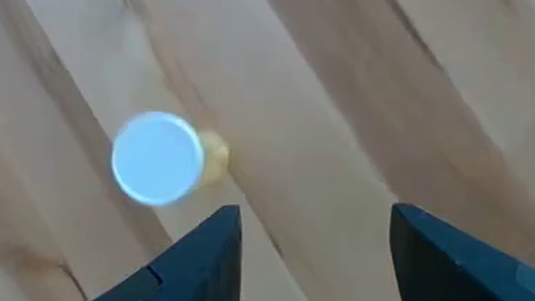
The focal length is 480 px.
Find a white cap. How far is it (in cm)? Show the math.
Location: (160, 157)
Edge pixels: (110, 158), (203, 158)
Apparent size = 203 - 110 = 93 px
Real size: about 2.8 cm
Depth = focal length * real size / apparent size = 480 * 2.8 / 93 = 14.5 cm
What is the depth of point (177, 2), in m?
0.21
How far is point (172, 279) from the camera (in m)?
0.07
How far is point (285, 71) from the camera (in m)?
0.20
